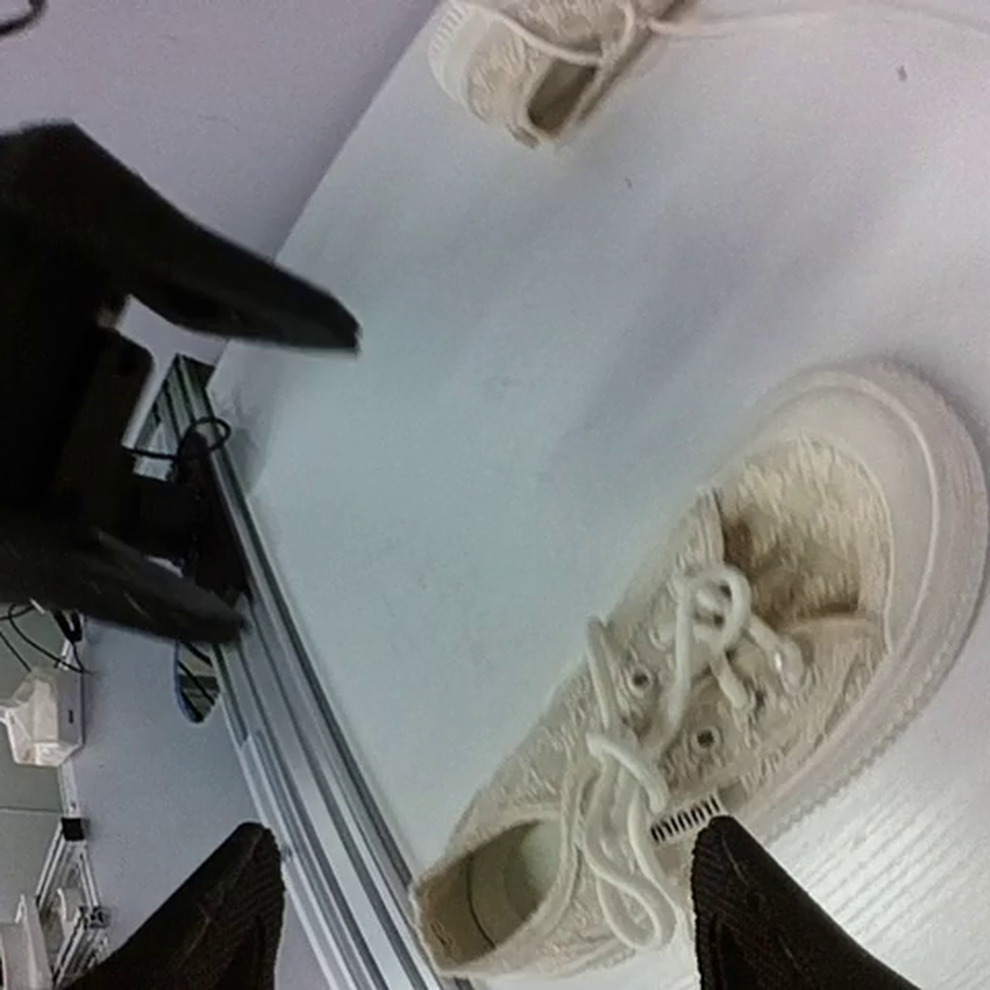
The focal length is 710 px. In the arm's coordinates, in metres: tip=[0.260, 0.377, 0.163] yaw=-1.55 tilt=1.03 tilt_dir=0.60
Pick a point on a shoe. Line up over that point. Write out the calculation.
Shoe: at (795, 640)
Spot straight below the gripper: (785, 782)
Offset right in the picture: about 0.007 m
Offset up in the picture: about 0.040 m
Picture right, in the arm's axes = (cos(yaw), sin(yaw)) = (cos(-1.55), sin(-1.55)) = (0.021, -1.000)
Picture up, in the arm's axes = (-sin(yaw), cos(yaw)) = (1.000, 0.021)
Move = offset right * picture right + offset up * picture up = 0.007 * (0.021, -1.000) + 0.040 * (1.000, 0.021) = (0.040, -0.006) m
Goal = tip + move = (0.260, 0.377) + (0.040, -0.006) = (0.300, 0.371) m
Distance to move = sqrt(0.040^2 + (-0.006)^2) = 0.040 m
Lined up already (within 0.02 m)? 0.040 >= 0.02, so no
